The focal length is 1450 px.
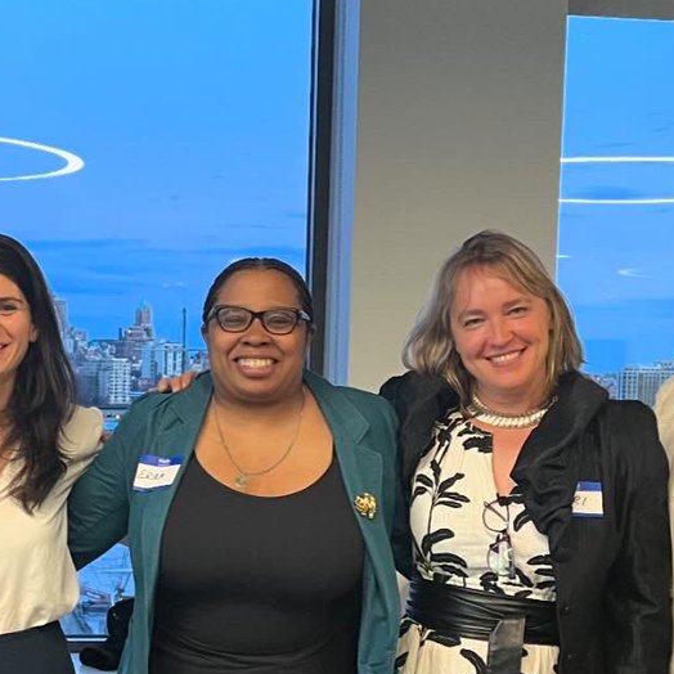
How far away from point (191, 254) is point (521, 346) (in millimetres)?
1689

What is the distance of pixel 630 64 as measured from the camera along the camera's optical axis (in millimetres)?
4283

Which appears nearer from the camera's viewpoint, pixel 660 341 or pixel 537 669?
pixel 537 669

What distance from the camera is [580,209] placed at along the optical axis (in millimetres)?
4233

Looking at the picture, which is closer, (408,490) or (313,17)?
(408,490)

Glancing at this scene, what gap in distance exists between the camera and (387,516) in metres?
2.47

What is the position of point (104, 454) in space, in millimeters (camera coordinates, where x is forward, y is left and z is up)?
(2566, 415, -209)

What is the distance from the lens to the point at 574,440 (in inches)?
94.6

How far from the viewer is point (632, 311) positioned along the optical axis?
14.0 ft

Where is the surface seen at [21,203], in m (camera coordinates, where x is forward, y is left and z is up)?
(3.85, 0.84, 0.35)

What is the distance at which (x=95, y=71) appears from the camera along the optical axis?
3.92 metres

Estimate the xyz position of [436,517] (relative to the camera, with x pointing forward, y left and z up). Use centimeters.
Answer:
(241, -17, -30)

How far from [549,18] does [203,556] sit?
2121mm

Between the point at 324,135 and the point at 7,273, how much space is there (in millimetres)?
1728

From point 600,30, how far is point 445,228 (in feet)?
2.67

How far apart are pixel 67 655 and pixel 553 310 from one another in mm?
1039

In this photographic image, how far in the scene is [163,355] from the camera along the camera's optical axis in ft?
13.0

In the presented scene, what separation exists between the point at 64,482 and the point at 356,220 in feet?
4.90

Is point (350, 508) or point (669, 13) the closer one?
point (350, 508)

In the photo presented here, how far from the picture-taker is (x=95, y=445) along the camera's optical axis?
103 inches

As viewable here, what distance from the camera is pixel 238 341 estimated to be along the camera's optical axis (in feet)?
8.01
